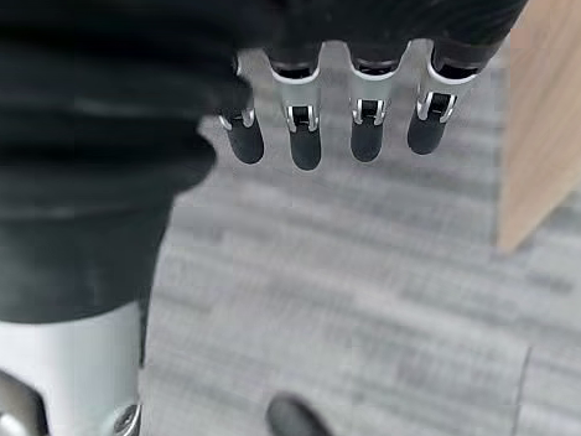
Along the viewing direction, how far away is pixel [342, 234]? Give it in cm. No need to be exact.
About 66 centimeters.
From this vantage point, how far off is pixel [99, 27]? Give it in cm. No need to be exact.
Approximately 5 centimeters.
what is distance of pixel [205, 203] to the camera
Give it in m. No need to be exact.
It's 0.72 meters away.
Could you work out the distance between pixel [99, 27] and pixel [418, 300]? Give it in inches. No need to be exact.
It's about 24 inches.
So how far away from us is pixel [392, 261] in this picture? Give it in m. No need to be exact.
0.63 meters or so.
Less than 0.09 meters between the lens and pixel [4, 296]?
yes
